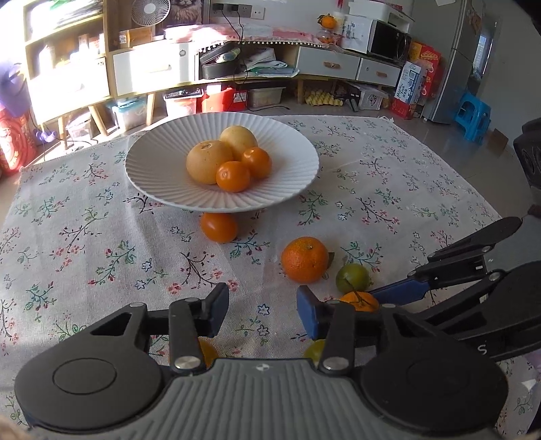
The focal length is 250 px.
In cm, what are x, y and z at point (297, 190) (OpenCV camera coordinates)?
(3.1, -3.7, 22.0)

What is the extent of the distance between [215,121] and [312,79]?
1197mm

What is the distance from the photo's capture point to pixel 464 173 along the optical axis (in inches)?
48.47

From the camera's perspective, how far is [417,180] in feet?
1.110

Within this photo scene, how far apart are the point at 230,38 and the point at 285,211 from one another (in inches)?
42.13

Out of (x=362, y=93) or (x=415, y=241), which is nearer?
(x=415, y=241)

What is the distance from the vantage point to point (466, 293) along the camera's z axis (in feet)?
0.302

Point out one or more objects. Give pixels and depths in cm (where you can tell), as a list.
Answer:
- green fruit [314, 350]: 15.1 cm
- small orange-yellow fruit [206, 352]

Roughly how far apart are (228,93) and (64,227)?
112.2cm

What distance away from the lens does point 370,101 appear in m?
1.481

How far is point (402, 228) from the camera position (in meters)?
0.258

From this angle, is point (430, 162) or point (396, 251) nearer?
point (396, 251)

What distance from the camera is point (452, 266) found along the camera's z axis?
0.441 feet

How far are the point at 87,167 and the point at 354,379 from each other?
0.366 meters

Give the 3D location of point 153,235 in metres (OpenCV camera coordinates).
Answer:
(-0.100, 0.003, 0.215)

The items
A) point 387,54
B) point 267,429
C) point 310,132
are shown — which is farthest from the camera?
point 387,54

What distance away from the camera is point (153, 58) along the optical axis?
80.6cm

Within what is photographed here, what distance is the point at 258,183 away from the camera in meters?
0.261
